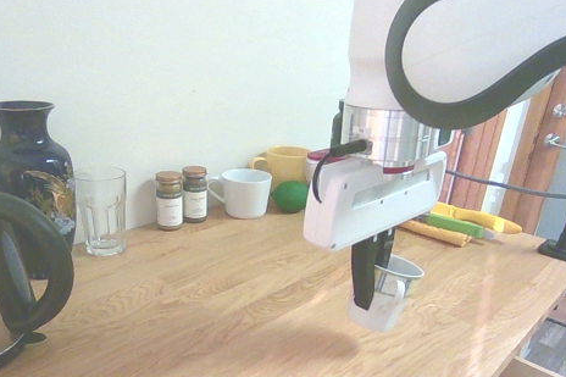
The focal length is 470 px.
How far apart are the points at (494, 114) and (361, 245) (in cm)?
21.7
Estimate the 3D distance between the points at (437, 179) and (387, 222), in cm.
9.5
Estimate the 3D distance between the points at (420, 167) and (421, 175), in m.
0.010
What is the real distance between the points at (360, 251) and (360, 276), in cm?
3.3
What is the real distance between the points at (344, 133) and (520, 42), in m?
0.197
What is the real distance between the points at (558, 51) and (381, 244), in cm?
26.3
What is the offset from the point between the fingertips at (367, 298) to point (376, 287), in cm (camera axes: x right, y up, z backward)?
0.7, 1.4, 1.2
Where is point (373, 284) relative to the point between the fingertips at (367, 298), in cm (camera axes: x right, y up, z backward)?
0.1, 1.7, 2.2
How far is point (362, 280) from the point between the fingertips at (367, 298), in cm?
3.3
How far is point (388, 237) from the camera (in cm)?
51.6
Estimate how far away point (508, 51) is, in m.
0.283
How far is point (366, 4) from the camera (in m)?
0.405
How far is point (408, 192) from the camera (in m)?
0.500
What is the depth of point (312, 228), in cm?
44.5
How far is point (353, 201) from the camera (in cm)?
44.3
